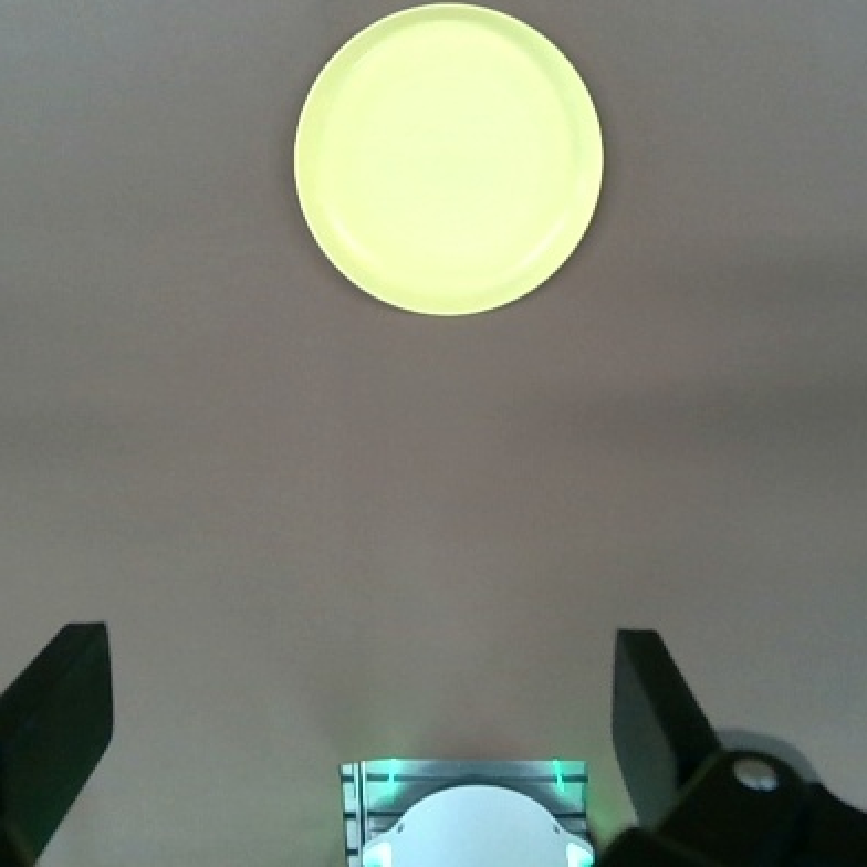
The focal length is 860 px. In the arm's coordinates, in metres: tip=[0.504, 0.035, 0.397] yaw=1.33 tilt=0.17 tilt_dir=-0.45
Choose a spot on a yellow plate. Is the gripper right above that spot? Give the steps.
Yellow plate: at (450, 153)
Spot straight below the gripper: (425, 259)
Offset right in the picture ≈ 0.015 m
Offset up in the picture ≈ 0.065 m
Picture right, in the arm's axes = (cos(yaw), sin(yaw)) = (cos(1.33), sin(1.33)) = (0.238, 0.971)
Picture up, in the arm's axes = (-sin(yaw), cos(yaw)) = (-0.971, 0.238)
Move = offset right * picture right + offset up * picture up = 0.015 * (0.238, 0.971) + 0.065 * (-0.971, 0.238) = (-0.060, 0.030) m
Goal = tip + move = (0.504, 0.035) + (-0.060, 0.030) = (0.444, 0.065) m
Distance to move = sqrt((-0.060)^2 + 0.030^2) = 0.067 m
Lined up (within 0.02 m)? 0.067 >= 0.02, so no
